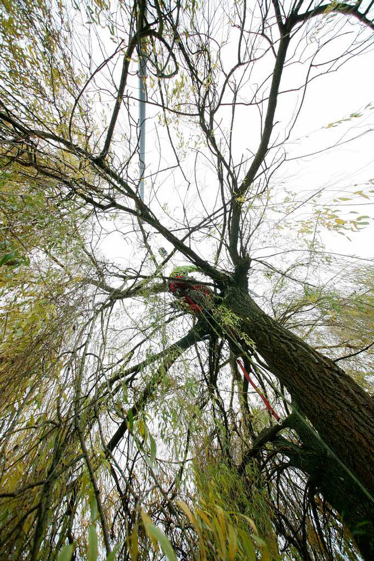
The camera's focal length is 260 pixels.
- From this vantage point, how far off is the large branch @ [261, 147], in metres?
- about 4.47 m
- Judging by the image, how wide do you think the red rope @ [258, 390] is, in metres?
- about 0.04 m
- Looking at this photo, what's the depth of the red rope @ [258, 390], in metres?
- about 3.38 m
